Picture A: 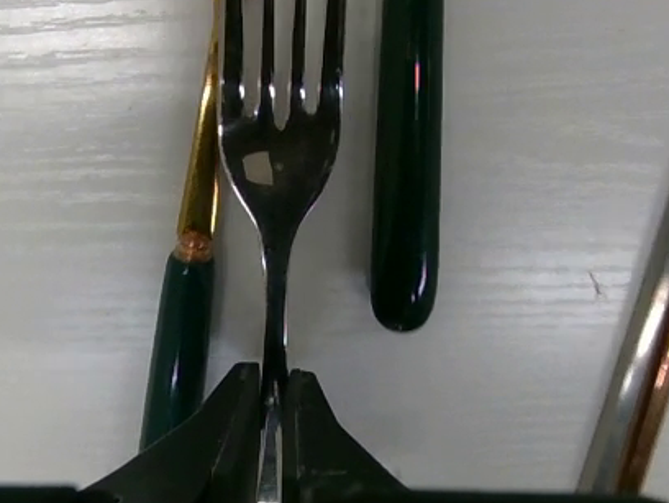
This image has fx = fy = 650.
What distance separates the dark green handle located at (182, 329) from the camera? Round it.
14 cm.
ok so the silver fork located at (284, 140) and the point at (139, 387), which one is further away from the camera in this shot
The point at (139, 387).
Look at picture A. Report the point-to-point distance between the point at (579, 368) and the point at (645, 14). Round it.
I get 8 cm.
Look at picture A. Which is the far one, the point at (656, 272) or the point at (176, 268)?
The point at (656, 272) is the more distant one.
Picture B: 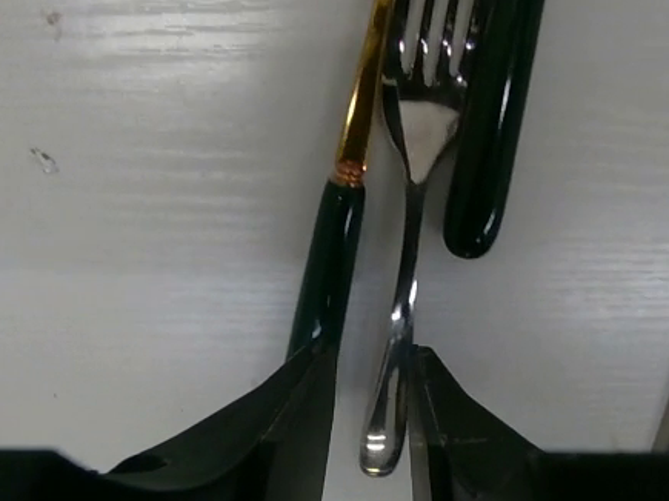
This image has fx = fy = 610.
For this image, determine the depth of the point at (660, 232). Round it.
16 cm.
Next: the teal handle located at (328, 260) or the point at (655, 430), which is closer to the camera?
The teal handle located at (328, 260), I think.
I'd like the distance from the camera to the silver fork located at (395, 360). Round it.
It's roughly 18 cm from the lens.
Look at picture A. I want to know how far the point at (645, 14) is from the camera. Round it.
About 13 cm.
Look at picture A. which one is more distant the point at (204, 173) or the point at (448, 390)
The point at (448, 390) is farther.
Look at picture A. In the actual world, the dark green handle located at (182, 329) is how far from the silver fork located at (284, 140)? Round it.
Just about 5 cm.
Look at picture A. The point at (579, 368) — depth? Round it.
The point at (579, 368) sits about 17 cm away.
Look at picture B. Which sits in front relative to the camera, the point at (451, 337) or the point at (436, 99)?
The closer one is the point at (436, 99).
